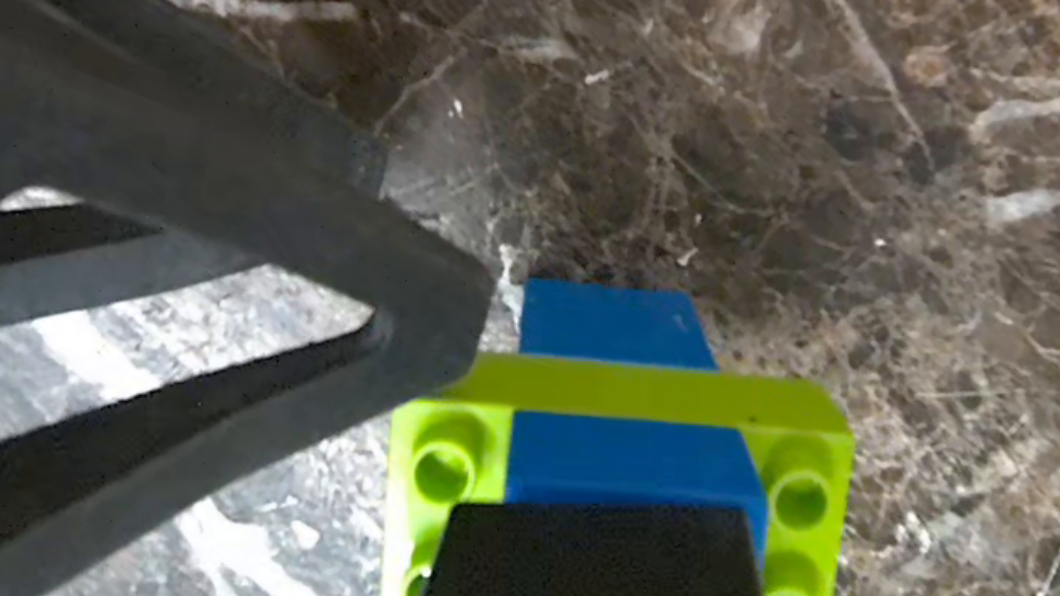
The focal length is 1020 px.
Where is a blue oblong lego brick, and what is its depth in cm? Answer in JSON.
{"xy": [576, 319], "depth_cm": 17.6}
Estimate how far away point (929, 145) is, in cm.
19.5
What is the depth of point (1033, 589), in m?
0.211
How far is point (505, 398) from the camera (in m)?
0.139
